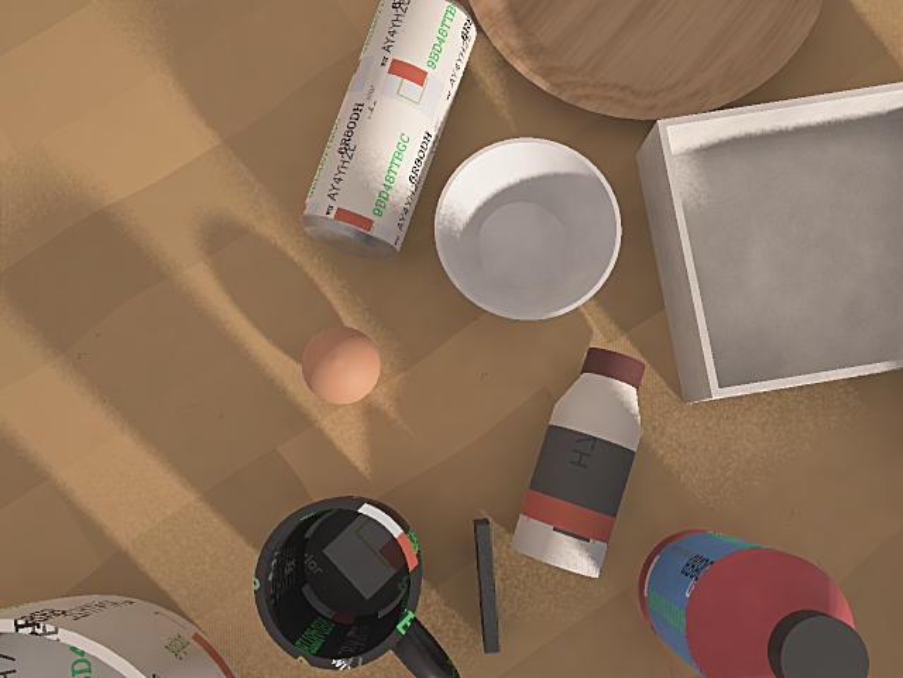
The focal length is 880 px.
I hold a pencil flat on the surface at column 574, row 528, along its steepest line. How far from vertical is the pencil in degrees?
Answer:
85°.
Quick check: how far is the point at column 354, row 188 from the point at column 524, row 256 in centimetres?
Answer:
10.1 cm.
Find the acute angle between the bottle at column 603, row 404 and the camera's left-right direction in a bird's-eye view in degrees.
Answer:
72°.
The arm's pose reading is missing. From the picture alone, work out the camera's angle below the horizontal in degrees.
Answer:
82°.
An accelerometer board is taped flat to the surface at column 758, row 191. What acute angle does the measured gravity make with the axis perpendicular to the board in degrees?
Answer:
0°.
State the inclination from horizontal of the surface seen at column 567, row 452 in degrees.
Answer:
31°.
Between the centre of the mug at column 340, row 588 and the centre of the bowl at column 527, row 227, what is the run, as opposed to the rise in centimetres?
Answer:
18.6 cm.
